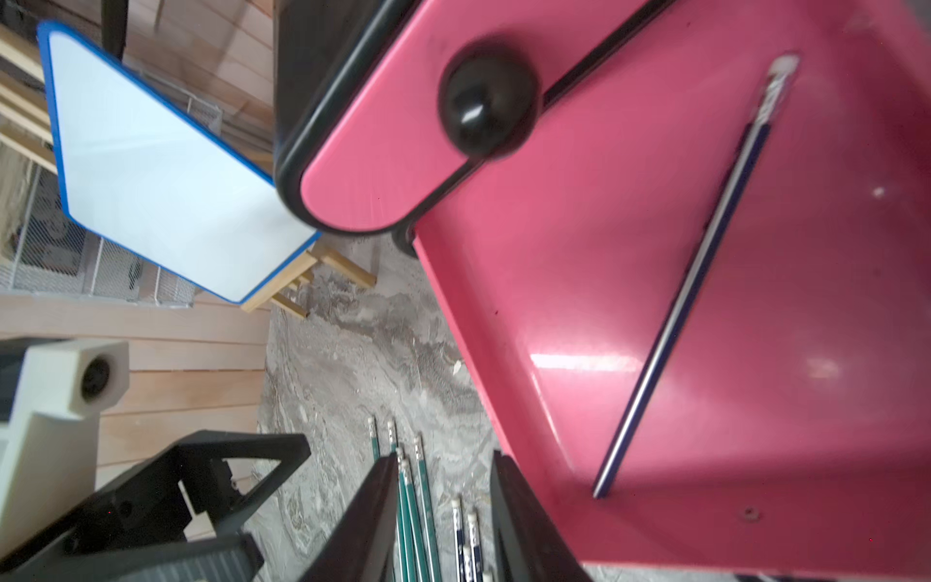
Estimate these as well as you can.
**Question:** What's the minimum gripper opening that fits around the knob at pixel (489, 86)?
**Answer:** 2.9 cm

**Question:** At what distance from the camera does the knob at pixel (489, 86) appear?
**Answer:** 8.7 cm

